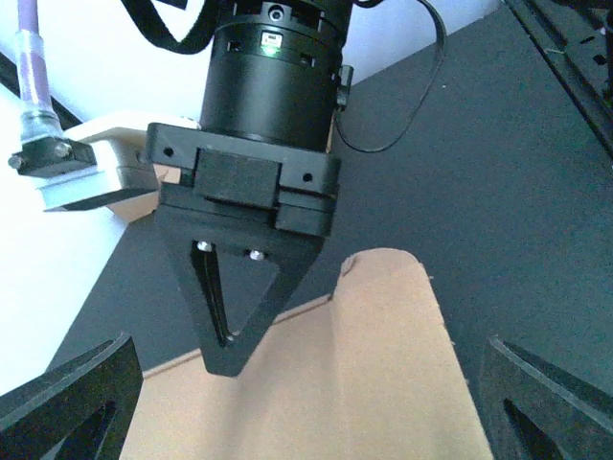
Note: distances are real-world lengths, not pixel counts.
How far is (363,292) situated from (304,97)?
0.13 meters

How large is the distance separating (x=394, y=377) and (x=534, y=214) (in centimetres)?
16.4

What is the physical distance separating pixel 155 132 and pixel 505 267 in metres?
0.23

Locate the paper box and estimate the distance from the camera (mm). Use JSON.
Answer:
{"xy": [335, 412], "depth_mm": 189}

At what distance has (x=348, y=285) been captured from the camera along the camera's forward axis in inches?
9.63

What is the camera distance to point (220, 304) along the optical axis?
7.09 inches

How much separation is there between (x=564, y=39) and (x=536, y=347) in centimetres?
31.1

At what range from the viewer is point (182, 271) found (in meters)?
0.15

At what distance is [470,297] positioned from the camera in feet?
0.83

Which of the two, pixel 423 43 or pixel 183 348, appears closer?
pixel 183 348

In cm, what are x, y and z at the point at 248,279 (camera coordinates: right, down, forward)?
(-6.3, 5.0, 40.4)

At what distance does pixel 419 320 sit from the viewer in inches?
7.79

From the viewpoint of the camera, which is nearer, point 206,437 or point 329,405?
point 329,405

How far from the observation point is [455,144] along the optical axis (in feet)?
1.16

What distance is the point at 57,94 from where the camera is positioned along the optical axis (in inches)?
26.31

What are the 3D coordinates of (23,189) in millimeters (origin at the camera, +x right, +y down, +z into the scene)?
(-471, -72, 617)

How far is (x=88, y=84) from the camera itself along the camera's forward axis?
649 mm

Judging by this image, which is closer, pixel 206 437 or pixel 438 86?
pixel 206 437
